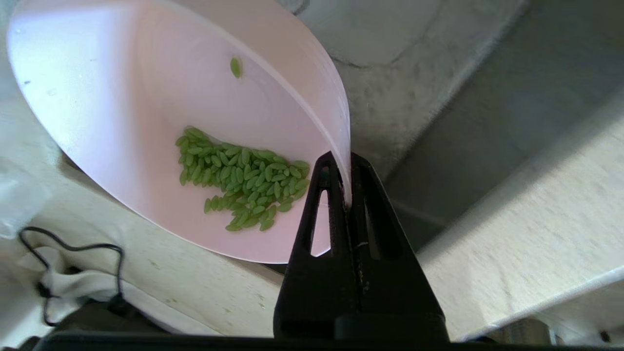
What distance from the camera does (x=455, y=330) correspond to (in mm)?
308

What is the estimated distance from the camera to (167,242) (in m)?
0.393

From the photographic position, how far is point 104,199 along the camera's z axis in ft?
1.264
